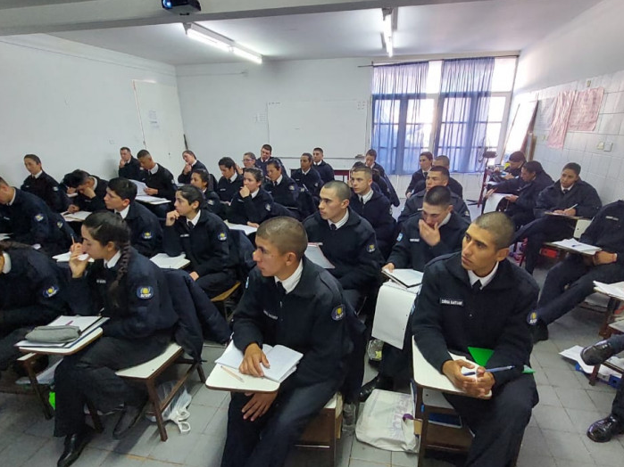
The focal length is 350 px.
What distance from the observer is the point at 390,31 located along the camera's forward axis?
5.59 m

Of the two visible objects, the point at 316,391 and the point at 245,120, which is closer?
the point at 316,391

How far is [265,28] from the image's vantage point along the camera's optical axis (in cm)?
587

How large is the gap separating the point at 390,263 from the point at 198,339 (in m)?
1.59

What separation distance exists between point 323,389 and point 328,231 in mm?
1513

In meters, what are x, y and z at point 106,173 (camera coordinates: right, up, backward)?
(-4.17, 1.16, -7.35)

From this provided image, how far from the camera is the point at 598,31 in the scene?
457cm

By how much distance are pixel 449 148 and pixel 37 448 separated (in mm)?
8587

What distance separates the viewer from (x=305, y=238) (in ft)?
5.94

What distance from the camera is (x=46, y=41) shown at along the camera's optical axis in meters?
6.19

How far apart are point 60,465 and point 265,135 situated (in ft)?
27.4

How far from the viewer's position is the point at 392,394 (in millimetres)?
2299

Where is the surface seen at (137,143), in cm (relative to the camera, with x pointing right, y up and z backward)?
(-391, 196, -815)

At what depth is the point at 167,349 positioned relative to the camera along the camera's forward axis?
221 cm

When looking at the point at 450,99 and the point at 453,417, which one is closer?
the point at 453,417

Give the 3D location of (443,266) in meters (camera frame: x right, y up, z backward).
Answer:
(0.72, -0.19, -1.86)

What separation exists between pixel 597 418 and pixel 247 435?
2333 millimetres

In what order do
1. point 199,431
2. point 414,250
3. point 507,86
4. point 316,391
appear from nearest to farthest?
point 316,391 → point 199,431 → point 414,250 → point 507,86

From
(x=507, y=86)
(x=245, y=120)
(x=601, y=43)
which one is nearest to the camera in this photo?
(x=601, y=43)

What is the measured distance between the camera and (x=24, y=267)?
2.24 meters

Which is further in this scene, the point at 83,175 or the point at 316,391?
the point at 83,175

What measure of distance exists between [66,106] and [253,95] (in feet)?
13.4

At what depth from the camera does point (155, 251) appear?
142 inches
